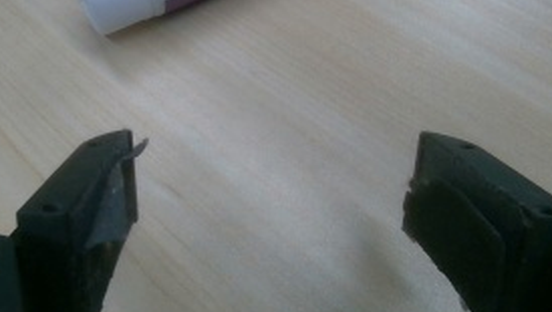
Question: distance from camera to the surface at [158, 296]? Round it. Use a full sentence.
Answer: Seen from the camera, the surface at [158, 296] lies at a depth of 12 cm.

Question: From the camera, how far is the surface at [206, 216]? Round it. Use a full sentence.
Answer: The surface at [206, 216] appears at a camera distance of 13 cm.

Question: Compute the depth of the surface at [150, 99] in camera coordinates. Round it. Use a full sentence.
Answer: Looking through the camera, the surface at [150, 99] is about 14 cm away.

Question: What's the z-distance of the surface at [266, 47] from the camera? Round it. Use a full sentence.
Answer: The range from the camera to the surface at [266, 47] is 15 cm.

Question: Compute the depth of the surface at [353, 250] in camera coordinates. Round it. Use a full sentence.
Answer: From the lens, the surface at [353, 250] is about 13 cm away.

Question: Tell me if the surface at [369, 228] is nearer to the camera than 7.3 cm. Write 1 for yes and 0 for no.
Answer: 0

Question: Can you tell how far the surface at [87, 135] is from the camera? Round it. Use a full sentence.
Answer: From the lens, the surface at [87, 135] is about 13 cm away.

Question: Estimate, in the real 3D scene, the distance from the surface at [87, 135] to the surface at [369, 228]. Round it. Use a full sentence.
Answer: The surface at [369, 228] lies at a distance from the surface at [87, 135] of about 9 cm.

